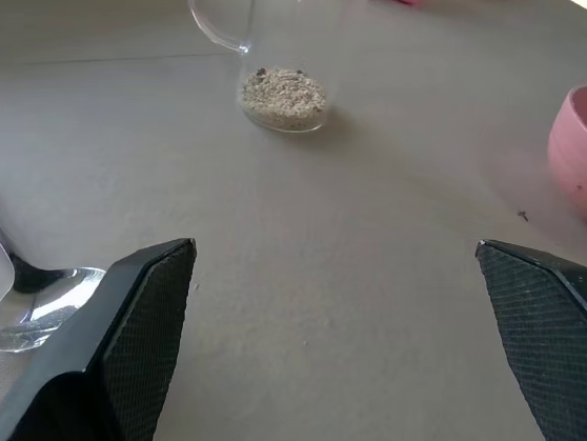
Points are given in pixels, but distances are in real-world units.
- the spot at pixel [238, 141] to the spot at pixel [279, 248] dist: 0.079m
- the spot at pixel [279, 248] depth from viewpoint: 0.197m
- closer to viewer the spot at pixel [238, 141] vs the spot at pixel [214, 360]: the spot at pixel [214, 360]
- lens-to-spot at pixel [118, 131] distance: 0.222m
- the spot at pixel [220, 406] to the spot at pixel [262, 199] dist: 0.106m
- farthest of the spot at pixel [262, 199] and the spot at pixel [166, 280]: the spot at pixel [262, 199]
